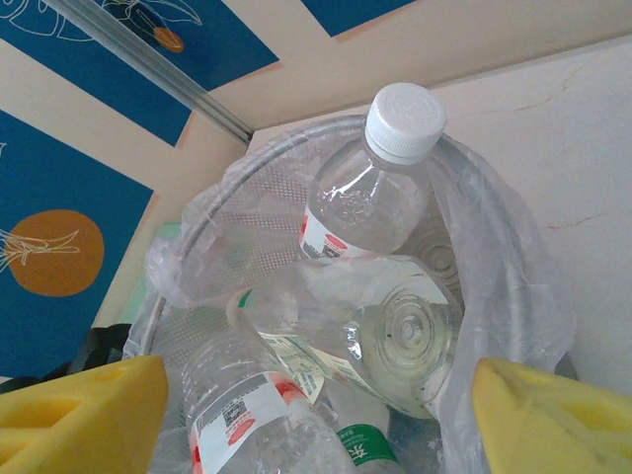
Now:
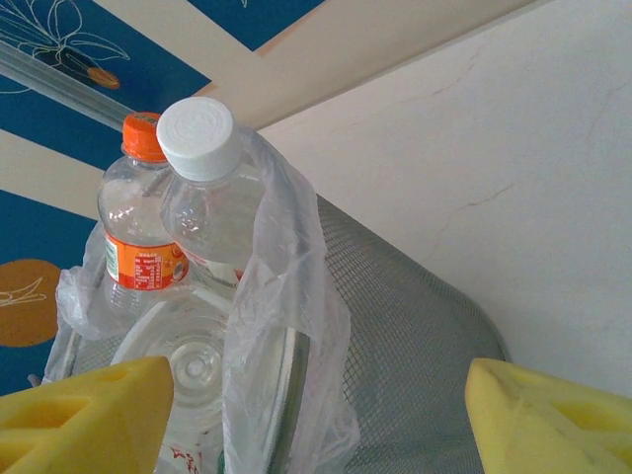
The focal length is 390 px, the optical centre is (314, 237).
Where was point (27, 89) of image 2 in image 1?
[90, 39]
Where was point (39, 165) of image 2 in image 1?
[91, 117]
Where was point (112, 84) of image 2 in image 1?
[175, 47]
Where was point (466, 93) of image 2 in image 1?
[556, 114]
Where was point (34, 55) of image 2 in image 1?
[103, 6]
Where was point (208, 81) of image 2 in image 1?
[276, 59]
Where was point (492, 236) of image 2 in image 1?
[572, 263]
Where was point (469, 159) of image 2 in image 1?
[553, 181]
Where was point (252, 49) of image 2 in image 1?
[331, 34]
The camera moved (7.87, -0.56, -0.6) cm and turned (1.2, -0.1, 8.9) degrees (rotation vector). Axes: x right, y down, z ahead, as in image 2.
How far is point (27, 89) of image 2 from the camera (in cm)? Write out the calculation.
Match in image 1: (90, 39)
Lens distortion: small
Corrected for the turn = (90, 39) rotated by (-1.2, 0.1, -8.9) degrees = (66, 86)
Disparity in x = 66 - 27 = 39 px
Pixels from centre = 66 - 314 = -248 px
Depth = (focal length × move right - pixels from centre × move ahead) / disparity = (390 × 7.87 - (-248) × (-0.6)) / 39 = (3069.3 - 148.8) / 39 = 2920.5 / 39 = 74.9 cm
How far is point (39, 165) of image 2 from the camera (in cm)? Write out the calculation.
Match in image 1: (91, 117)
Lens distortion: small
Corrected for the turn = (91, 117) rotated by (-1.2, 0.1, -8.9) degrees = (78, 162)
Disparity in x = 78 - 39 = 39 px
Pixels from centre = 78 - 314 = -236 px
Depth = (focal length × move right - pixels from centre × move ahead) / disparity = (390 × 7.87 - (-236) × (-0.6)) / 39 = (3069.3 - 141.6) / 39 = 2927.7 / 39 = 75.1 cm
